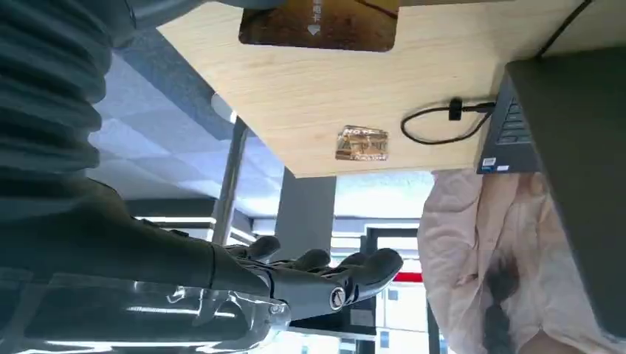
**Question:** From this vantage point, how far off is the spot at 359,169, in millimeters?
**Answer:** 576

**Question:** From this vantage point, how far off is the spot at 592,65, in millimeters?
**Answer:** 272

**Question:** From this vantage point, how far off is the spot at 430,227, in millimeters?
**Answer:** 740

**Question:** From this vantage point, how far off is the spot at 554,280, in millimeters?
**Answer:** 637

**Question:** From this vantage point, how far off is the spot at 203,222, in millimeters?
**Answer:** 2875

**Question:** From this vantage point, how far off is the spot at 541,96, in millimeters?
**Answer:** 260

